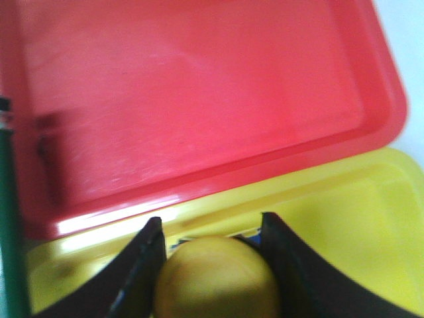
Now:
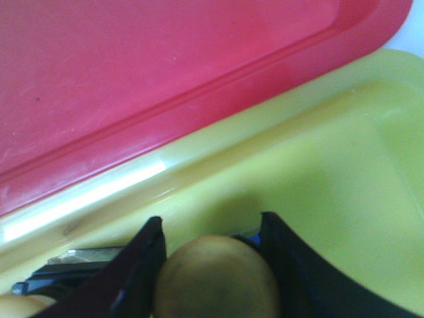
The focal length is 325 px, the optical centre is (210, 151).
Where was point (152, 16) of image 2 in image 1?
[255, 105]
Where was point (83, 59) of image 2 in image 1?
[211, 123]
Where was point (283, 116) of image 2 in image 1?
[331, 175]
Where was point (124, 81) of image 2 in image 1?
[234, 140]
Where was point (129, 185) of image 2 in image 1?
[241, 200]
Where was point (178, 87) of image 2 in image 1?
[266, 148]
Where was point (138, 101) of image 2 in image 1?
[241, 152]
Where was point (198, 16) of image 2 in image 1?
[282, 109]
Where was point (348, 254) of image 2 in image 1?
[359, 266]
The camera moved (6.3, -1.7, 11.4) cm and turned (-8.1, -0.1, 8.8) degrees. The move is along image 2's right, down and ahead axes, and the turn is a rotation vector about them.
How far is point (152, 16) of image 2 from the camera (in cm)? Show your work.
Same point in image 1: (255, 105)
Lens distortion: small
Without the rotation = (255, 105) rotated by (8.1, 0.1, -8.8) degrees = (246, 50)
Shift in x = 246 - 152 = 94 px
Pixels from centre = 246 - 210 = 36 px
Depth = (focal length × move right - pixels from centre × move ahead) / shift = (325 × 6.3 - 36 × 11.4) / 94 = (2047.5 - 410.4) / 94 = 1637.1 / 94 = 17.4 cm
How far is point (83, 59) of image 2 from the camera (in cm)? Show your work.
Same point in image 1: (211, 123)
Lens distortion: small
Without the rotation = (211, 123) rotated by (8.1, 0.1, -8.8) degrees = (204, 76)
Shift in x = 204 - 83 = 121 px
Pixels from centre = 204 - 210 = -6 px
Depth = (focal length × move right - pixels from centre × move ahead) / shift = (325 × 6.3 - (-6) × 11.4) / 121 = (2047.5 - (-68.4)) / 121 = 2115.9 / 121 = 17.5 cm
